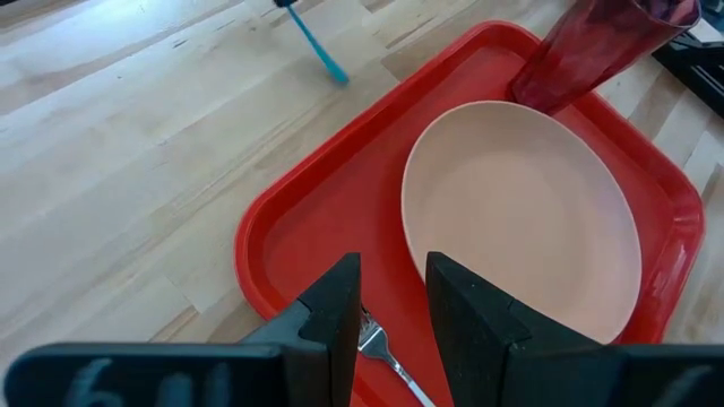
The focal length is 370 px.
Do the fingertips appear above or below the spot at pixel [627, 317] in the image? above
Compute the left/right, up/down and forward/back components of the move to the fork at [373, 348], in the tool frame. 0.3 centimetres left; 15.3 centimetres down; 14.2 centimetres forward
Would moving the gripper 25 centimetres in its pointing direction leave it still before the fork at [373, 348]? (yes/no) no
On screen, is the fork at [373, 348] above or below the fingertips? below
